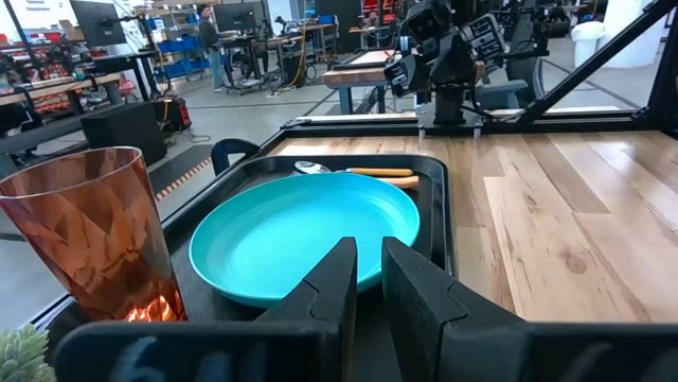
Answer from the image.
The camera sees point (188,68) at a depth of 212 inches.
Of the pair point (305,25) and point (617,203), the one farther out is point (305,25).
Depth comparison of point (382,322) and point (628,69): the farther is point (628,69).
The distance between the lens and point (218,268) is 14 inches.
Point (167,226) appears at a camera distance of 17 inches.
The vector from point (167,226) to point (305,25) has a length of 217 inches.
